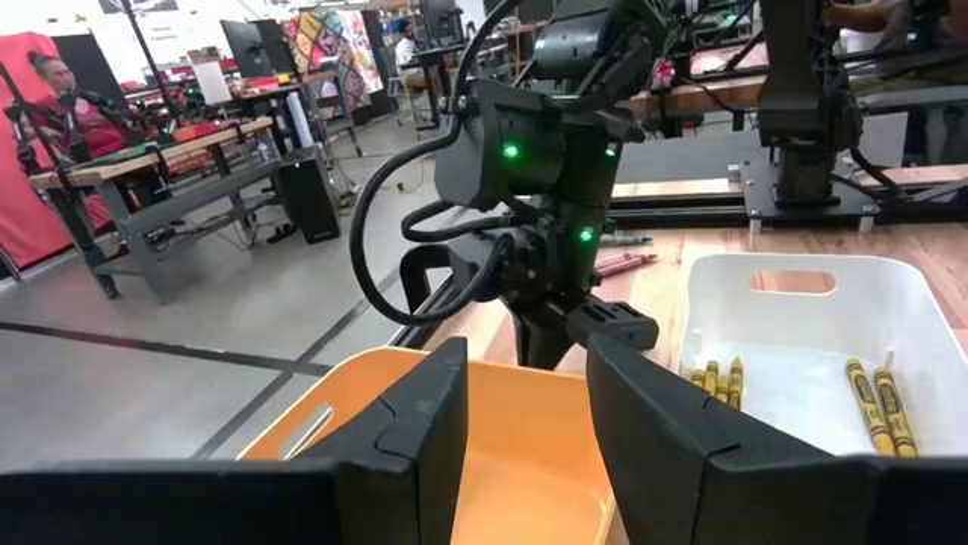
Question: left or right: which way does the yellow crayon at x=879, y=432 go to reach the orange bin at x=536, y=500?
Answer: Left.

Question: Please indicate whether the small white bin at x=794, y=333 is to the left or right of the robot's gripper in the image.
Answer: Right.

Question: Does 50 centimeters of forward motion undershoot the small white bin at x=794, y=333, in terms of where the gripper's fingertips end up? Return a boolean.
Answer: False

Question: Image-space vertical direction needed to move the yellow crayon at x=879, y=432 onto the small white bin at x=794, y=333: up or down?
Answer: Up.

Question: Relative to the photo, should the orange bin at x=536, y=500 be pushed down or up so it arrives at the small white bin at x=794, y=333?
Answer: Up.

